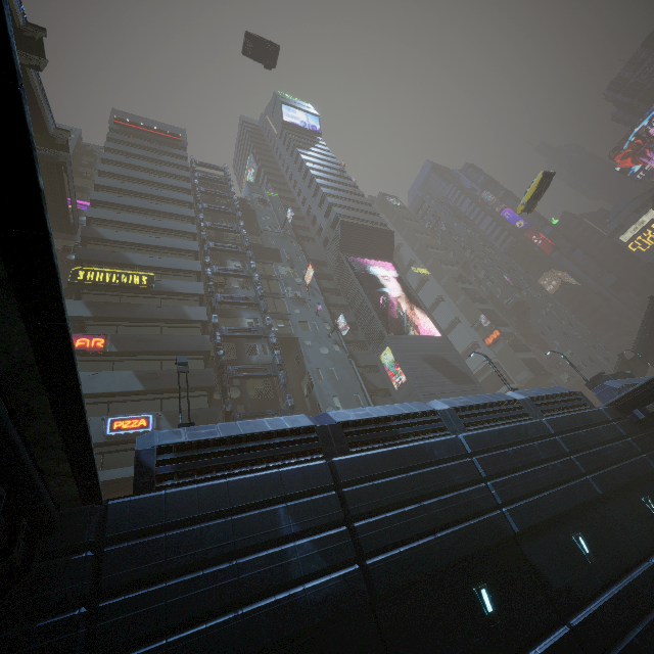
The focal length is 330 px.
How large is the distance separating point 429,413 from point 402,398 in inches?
742

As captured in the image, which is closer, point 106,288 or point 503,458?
point 503,458

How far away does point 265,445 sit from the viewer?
10484 millimetres

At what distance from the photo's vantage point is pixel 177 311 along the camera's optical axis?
2472 centimetres

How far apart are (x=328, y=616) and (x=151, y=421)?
14.7m

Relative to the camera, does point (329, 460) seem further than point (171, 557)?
Yes

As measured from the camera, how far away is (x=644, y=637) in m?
10.2

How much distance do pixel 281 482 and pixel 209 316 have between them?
68.8ft

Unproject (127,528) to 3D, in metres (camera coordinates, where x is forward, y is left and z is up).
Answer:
(7.39, 4.51, -4.56)

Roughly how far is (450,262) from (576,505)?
65033 millimetres

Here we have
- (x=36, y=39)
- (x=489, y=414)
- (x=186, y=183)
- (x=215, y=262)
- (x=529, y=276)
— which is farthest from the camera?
(x=529, y=276)

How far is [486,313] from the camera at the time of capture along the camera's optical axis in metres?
61.7

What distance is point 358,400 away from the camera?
2950cm

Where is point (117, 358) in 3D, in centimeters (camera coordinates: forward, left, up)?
(2073, 1332, -198)

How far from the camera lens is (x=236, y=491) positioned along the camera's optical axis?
28.8 ft

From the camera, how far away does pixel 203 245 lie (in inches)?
1291

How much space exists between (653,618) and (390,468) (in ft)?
32.5

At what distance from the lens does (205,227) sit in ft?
118

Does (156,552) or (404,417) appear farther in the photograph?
(404,417)

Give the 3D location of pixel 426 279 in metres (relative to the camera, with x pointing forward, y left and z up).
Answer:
(68.81, -20.97, 10.00)

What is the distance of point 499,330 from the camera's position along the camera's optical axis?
56531mm

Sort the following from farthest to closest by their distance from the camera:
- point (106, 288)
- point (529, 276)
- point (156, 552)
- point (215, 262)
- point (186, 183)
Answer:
point (529, 276)
point (186, 183)
point (215, 262)
point (106, 288)
point (156, 552)

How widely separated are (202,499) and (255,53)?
124ft
